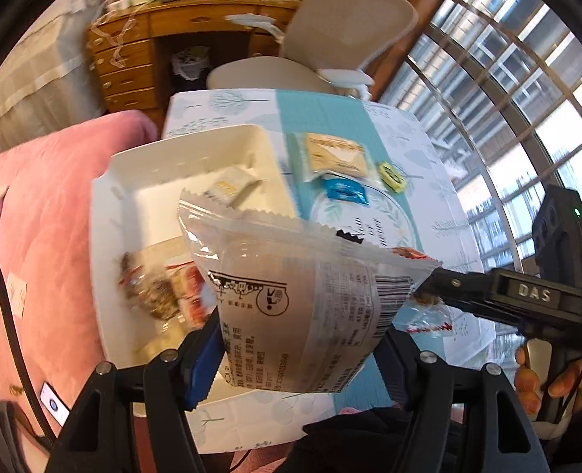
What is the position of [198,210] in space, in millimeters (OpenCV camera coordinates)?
(-36, -10, 90)

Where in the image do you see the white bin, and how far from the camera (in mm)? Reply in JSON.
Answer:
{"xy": [101, 224], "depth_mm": 235}

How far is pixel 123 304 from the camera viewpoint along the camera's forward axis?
243mm

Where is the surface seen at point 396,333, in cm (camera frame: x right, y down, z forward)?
(4.1, 3.8, 8.3)

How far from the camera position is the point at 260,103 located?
0.459m

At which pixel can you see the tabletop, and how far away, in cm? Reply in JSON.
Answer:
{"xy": [412, 154], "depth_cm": 51.2}

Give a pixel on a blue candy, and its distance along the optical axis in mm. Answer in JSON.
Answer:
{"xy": [344, 190], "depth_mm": 390}

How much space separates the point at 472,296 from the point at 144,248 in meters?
0.358

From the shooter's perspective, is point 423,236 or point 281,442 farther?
point 423,236

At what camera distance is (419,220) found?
0.434 metres

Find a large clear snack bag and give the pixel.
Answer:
(297, 294)

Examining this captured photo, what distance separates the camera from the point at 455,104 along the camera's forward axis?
0.575 metres

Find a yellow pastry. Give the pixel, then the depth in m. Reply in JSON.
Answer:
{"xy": [392, 175], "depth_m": 0.437}

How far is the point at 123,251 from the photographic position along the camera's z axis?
0.285m

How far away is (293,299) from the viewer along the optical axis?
7.8 centimetres

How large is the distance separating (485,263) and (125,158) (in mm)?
870

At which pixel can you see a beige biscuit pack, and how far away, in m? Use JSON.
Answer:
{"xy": [336, 159], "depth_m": 0.387}

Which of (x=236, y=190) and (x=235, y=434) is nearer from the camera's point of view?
(x=235, y=434)

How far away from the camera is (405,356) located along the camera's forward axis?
0.069 metres

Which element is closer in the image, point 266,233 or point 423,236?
point 266,233

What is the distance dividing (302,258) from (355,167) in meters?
0.352

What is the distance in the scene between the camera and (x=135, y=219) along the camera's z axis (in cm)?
31.0

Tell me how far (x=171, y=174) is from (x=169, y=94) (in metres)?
1.322
